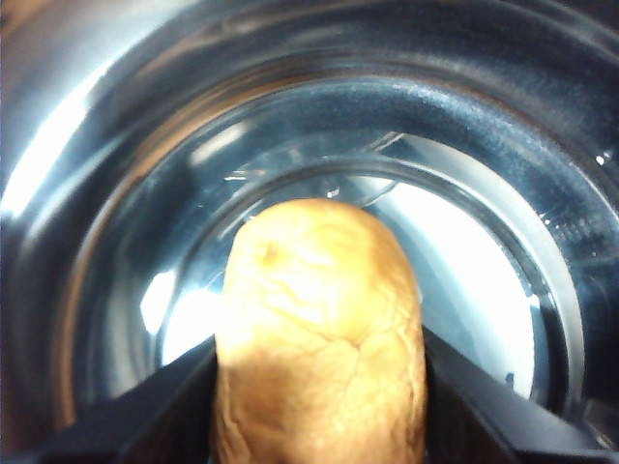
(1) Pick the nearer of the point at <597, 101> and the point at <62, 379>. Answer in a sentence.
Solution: The closer one is the point at <597, 101>.
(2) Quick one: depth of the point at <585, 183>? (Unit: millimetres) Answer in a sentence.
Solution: I'd say 126 mm.
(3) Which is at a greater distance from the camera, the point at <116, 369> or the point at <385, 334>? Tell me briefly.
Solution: the point at <116, 369>
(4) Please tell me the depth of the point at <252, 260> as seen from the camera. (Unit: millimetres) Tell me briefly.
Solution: About 97 mm.
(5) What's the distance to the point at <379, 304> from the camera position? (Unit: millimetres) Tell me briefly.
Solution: Depth: 90 mm.
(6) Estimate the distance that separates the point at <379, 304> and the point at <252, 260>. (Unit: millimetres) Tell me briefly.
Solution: Roughly 29 mm.
